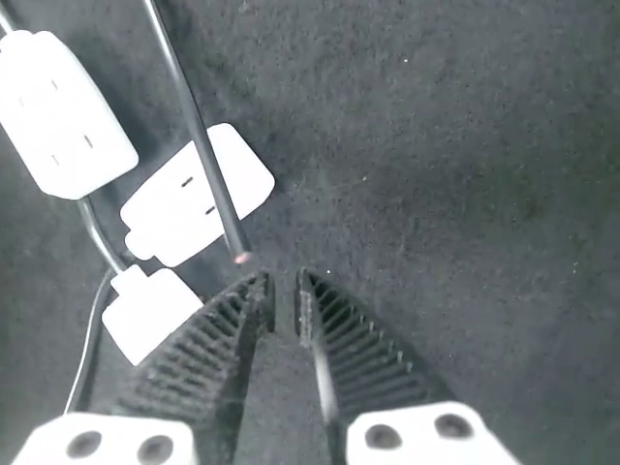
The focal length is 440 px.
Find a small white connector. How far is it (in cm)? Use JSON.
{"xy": [146, 310], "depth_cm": 15.9}
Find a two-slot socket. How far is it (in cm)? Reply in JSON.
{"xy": [185, 199], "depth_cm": 14.7}
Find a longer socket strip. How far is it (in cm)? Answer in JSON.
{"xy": [58, 116], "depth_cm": 13.9}
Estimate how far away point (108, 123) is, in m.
0.141
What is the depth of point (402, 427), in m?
0.076
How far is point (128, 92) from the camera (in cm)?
15.9
